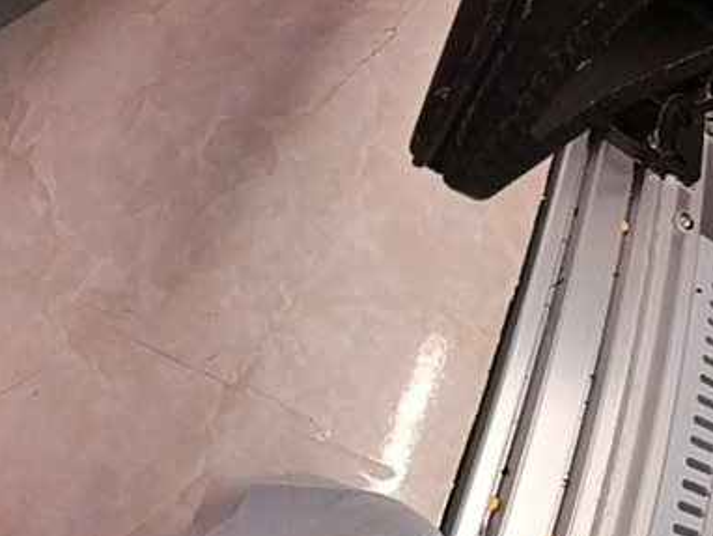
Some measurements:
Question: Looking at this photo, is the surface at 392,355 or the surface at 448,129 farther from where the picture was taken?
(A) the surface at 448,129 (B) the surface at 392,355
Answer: B

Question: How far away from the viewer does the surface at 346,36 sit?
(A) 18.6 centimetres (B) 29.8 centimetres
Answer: B

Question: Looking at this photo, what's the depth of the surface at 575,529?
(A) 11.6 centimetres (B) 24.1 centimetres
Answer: B

